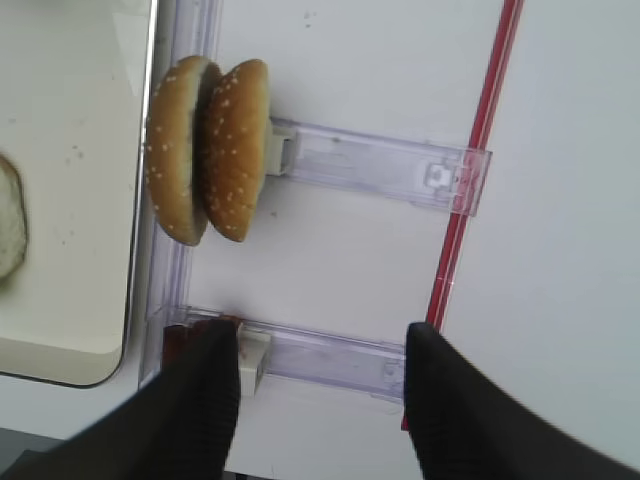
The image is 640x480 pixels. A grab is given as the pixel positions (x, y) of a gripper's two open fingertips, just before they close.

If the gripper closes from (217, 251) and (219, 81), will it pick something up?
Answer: No

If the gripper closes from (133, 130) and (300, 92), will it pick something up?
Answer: Yes

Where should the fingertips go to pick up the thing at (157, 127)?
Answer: [[137, 153], [296, 159]]

